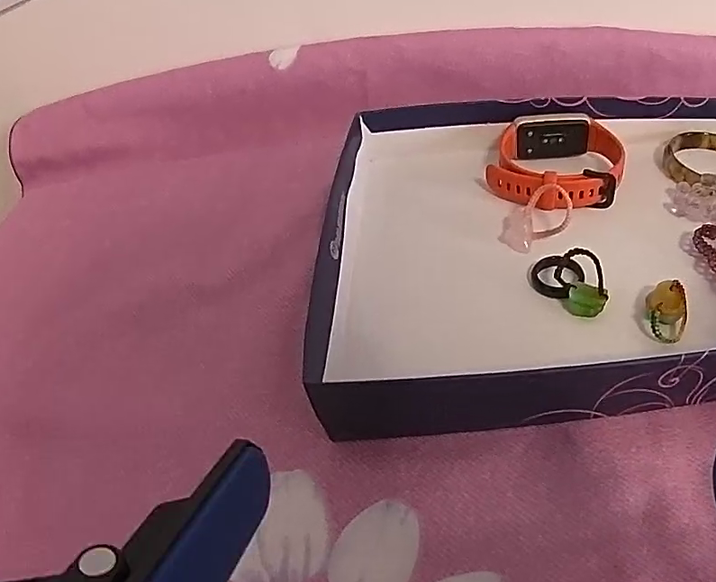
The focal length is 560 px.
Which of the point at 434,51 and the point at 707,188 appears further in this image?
the point at 434,51

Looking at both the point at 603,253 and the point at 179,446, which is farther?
the point at 603,253

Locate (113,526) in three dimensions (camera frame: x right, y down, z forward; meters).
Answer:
(-0.092, 0.081, 0.172)

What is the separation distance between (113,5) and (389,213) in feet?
0.985

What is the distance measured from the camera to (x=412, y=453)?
17.5cm

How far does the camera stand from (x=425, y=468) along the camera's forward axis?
170mm

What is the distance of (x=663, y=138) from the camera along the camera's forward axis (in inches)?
10.94

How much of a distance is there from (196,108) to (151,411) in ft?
0.840

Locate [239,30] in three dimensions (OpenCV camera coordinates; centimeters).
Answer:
(-9.7, -18.9, 37.4)

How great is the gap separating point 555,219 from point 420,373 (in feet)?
0.349

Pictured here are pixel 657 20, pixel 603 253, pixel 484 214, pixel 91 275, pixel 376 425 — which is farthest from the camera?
pixel 657 20

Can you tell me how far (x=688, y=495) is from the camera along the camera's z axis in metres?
0.140

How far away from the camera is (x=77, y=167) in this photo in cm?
41.4

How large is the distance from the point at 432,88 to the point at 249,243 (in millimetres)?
175

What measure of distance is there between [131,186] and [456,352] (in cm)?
26.5

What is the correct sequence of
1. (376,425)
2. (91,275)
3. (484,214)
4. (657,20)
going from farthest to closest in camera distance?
(657,20) → (91,275) → (484,214) → (376,425)

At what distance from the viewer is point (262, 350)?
0.221 m

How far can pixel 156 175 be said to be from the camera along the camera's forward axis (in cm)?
35.8

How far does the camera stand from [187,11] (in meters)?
0.367

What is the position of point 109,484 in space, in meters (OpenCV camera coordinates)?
(-0.097, 0.070, 0.185)

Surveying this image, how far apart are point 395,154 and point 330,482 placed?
19.4 cm

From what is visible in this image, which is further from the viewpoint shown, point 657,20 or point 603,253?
point 657,20

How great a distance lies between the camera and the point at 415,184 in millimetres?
285
